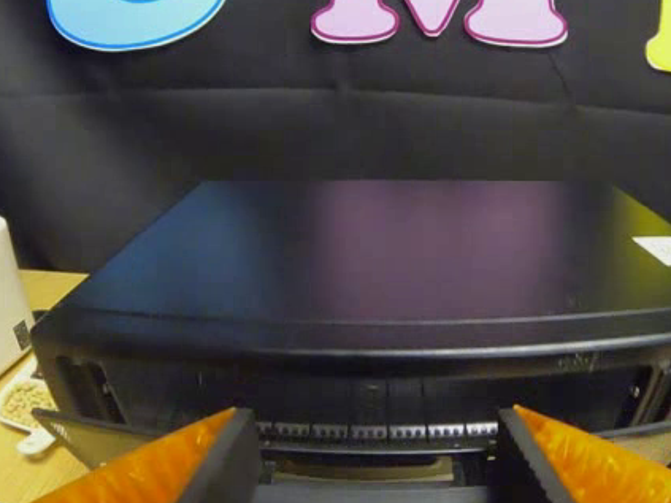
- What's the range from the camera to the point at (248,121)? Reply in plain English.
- Measured from the camera, the point at (248,121) is 67.3 centimetres away.
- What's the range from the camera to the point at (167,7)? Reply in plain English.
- Measured from the camera, the point at (167,7) is 60.0 centimetres away.
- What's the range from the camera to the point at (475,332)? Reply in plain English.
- Measured from the camera, the point at (475,332) is 18.2 centimetres away.
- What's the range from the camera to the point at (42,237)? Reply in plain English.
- Measured from the camera, the point at (42,237) is 74.2 centimetres away.
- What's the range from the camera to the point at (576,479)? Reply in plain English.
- Measured from the camera, the point at (576,479) is 9.9 centimetres away.
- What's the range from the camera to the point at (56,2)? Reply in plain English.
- Measured from the camera, the point at (56,2) is 58.4 centimetres away.
